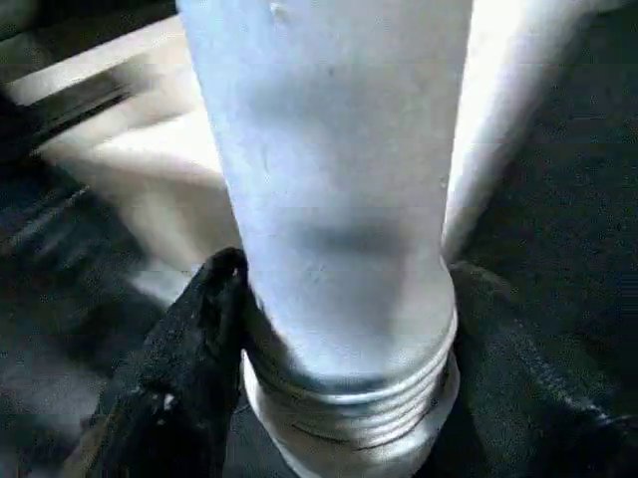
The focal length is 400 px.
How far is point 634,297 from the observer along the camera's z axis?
0.121m

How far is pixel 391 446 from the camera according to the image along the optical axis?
3.55 inches

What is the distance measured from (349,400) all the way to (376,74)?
65 millimetres

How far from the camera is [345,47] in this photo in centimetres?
5.2

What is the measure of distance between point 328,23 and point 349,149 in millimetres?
17

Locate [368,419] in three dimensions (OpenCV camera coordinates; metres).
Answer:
(0.011, 0.039, 0.086)

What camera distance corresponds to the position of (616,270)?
12.8 centimetres

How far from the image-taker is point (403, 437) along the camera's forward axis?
9.1cm

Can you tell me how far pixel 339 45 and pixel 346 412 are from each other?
0.073 m

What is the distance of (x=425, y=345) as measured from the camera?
8.3 cm

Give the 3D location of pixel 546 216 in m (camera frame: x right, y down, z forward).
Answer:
(0.088, -0.010, 0.151)

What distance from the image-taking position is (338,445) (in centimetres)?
9.0

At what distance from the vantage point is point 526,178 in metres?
0.171

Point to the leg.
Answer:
(329,199)
